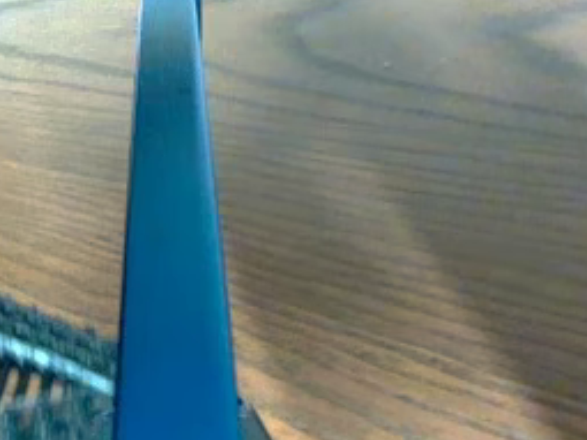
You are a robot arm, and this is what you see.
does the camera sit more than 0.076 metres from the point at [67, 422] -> Yep.
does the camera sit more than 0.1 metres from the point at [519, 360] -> Yep.
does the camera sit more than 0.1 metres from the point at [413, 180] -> Yep.
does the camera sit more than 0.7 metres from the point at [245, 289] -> Nope.
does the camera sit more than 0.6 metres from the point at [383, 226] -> Nope.
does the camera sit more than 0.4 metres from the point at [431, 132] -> Nope.
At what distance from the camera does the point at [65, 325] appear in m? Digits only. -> 0.151
